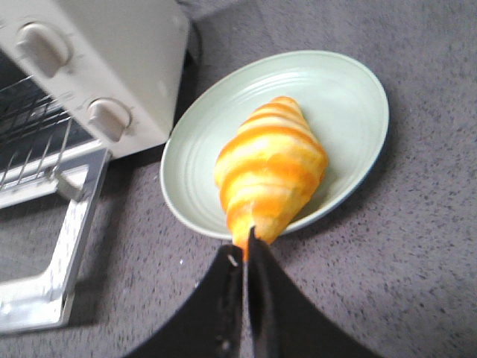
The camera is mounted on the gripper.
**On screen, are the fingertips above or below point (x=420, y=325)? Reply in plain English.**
In the picture, the fingertips are above point (x=420, y=325).

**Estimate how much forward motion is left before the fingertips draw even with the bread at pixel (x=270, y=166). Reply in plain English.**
The remaining forward travel before the fingers are even with the bread at pixel (x=270, y=166) is 0.122 m.

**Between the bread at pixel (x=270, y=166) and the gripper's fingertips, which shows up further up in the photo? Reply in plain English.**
In the photo, the bread at pixel (x=270, y=166) appears further up.

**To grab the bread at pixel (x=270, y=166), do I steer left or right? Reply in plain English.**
For alignment with the bread at pixel (x=270, y=166), the direction of travel is right.

